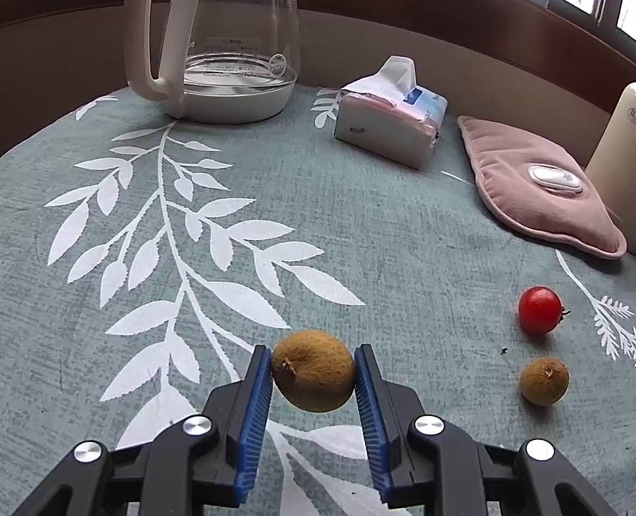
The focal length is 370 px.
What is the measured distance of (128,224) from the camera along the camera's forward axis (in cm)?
20.0

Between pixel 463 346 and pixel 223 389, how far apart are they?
0.137 m

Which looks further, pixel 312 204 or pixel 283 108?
pixel 283 108

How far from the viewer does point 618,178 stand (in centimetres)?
30.5

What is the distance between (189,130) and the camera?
0.310 metres

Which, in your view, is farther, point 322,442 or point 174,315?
point 174,315

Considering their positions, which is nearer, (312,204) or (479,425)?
(479,425)

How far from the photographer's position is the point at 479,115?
51.3 cm

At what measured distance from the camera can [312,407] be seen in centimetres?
11.1

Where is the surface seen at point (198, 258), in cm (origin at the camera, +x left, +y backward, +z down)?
(6.5, -19.4, 0.0)

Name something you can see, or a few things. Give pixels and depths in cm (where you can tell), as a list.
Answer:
- red tomato [540, 309]: 18.8 cm
- brown round fruit [313, 371]: 10.8 cm
- glass kettle [220, 34]
- tissue pack [389, 118]: 31.1 cm
- leaf-patterned tablecloth [76, 345]: 13.9 cm
- smaller brown fruit [545, 381]: 15.0 cm

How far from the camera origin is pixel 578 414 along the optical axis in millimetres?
156

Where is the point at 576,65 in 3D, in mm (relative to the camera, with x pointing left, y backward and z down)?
(-423, -432, -316)

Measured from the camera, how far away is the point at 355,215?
0.802 ft

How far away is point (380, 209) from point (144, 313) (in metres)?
0.167

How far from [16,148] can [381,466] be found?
13.68 inches

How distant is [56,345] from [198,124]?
260mm

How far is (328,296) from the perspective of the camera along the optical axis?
192 mm
